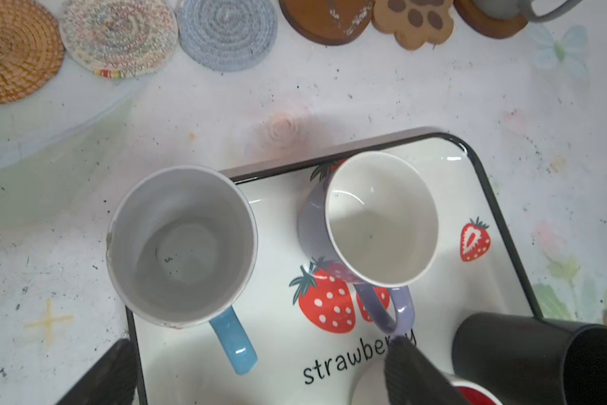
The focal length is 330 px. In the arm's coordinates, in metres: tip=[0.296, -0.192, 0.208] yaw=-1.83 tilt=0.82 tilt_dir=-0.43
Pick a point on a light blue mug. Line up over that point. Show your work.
Light blue mug: at (181, 244)
Spot straight below the gripper: (228, 327)
Gap right in the image: about -0.034 m
Gap up in the image: about 0.054 m
Image right, in the arm's axes = (cos(yaw), sin(yaw)) = (cos(-1.83), sin(-1.83)) = (-0.256, -0.967)
Image up, in the arm's axes = (-sin(yaw), cos(yaw)) = (0.967, -0.256)
Move = gap right * image right + gap up * image up = -0.034 * (-0.256, -0.967) + 0.054 * (0.967, -0.256) = (0.061, 0.019) m
Target = tip + move = (0.296, -0.192) + (0.061, 0.019) = (0.357, -0.173) m
Length of the move = sqrt(0.061^2 + 0.019^2) = 0.064 m
Lined up already (within 0.02 m)? 0.064 >= 0.02, so no
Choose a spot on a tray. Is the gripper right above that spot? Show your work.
Tray: at (491, 202)
Spot straight below the gripper: (228, 327)
Gap right in the image: about 0.267 m
Gap up in the image: about 0.097 m
Image right, in the arm's axes = (cos(yaw), sin(yaw)) = (cos(-1.83), sin(-1.83)) = (-0.256, -0.967)
Image up, in the arm's axes = (-sin(yaw), cos(yaw)) = (0.967, -0.256)
Move = gap right * image right + gap up * image up = 0.267 * (-0.256, -0.967) + 0.097 * (0.967, -0.256) = (0.025, -0.283) m
Target = tip + move = (0.296, -0.192) + (0.025, -0.283) = (0.321, -0.475) m
Length of the move = sqrt(0.025^2 + (-0.283)^2) = 0.284 m
Lined up (within 0.02 m)? 0.284 >= 0.02, so no
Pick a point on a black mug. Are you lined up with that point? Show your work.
Black mug: at (560, 381)
Spot straight below the gripper: (228, 327)
Gap right in the image: about 0.208 m
Gap up in the image: about -0.033 m
Image right, in the arm's axes = (cos(yaw), sin(yaw)) = (cos(-1.83), sin(-1.83)) = (-0.256, -0.967)
Image up, in the arm's axes = (-sin(yaw), cos(yaw)) = (0.967, -0.256)
Move = gap right * image right + gap up * image up = 0.208 * (-0.256, -0.967) + (-0.033) * (0.967, -0.256) = (-0.085, -0.193) m
Target = tip + move = (0.296, -0.192) + (-0.085, -0.193) = (0.211, -0.385) m
Length of the move = sqrt((-0.085)^2 + (-0.193)^2) = 0.211 m
Lined up (within 0.02 m)? 0.211 >= 0.02, so no
